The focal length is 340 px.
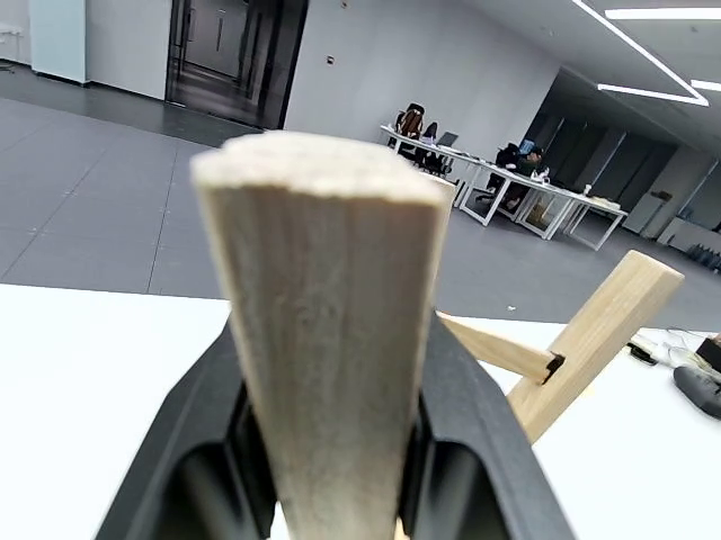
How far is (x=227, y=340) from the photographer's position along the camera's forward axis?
7.0 cm

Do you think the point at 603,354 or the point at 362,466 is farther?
the point at 603,354

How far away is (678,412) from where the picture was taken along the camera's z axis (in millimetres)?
606

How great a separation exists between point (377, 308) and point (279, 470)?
39mm

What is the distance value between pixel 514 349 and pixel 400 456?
7.43 inches

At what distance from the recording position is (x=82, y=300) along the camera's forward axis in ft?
1.157

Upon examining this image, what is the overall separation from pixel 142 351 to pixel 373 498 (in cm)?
33.2

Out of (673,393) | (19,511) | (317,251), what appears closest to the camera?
(317,251)

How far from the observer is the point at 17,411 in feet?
0.790

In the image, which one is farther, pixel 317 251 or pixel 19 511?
pixel 19 511

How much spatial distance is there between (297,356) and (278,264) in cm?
1.5

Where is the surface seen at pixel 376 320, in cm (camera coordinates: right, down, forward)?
(0.3, 0.6, 4.9)

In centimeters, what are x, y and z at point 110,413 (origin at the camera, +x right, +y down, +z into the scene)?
(-19.0, 10.3, 26.6)

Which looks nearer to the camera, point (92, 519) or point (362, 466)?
point (362, 466)

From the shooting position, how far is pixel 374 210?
0.042 m

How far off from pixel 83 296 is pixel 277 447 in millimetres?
402

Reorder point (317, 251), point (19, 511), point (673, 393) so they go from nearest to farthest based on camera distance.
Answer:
point (317, 251), point (19, 511), point (673, 393)

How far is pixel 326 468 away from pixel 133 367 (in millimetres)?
315

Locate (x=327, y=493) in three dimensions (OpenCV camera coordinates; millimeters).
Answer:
(-5, 41, 67)

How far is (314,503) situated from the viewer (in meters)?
0.069

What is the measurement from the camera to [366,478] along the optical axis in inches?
2.53

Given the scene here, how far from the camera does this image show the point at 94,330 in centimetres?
32.7

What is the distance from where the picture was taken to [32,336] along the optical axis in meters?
0.296
